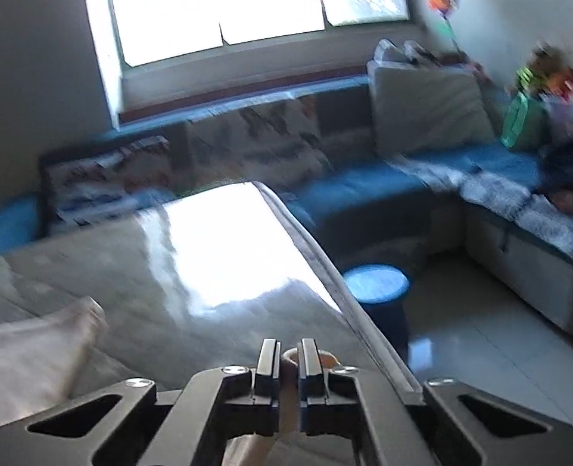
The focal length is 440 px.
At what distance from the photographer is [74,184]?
6.145 feet

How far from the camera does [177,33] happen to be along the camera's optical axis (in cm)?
264.6

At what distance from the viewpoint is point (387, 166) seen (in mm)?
1909

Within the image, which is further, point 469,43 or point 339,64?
point 339,64

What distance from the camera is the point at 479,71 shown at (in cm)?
223.7

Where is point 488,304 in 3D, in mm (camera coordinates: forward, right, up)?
(1377, 683, -239)

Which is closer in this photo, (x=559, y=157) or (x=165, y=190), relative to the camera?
(x=559, y=157)

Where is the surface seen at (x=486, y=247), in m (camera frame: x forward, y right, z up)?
(1.473, 0.718, -0.050)

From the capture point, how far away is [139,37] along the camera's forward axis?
2.600 m

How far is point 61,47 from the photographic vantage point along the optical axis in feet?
6.198

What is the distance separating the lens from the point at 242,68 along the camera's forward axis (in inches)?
104.98

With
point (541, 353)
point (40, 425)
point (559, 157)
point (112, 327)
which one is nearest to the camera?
point (40, 425)

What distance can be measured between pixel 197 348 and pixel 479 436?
0.990 feet

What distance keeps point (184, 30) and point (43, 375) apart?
2788 millimetres

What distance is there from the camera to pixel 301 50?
271.0 cm

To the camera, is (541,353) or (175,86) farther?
(175,86)

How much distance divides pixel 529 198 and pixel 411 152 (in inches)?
34.05

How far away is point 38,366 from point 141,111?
7.258ft

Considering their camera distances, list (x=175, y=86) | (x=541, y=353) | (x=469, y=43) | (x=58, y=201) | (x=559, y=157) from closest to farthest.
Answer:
(x=541, y=353) → (x=559, y=157) → (x=58, y=201) → (x=469, y=43) → (x=175, y=86)

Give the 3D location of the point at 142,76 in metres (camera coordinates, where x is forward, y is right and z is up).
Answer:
(2.558, -0.902, 0.985)

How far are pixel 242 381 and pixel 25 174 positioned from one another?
2376 mm

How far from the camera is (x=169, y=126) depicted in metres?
1.983

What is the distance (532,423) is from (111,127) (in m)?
2.299
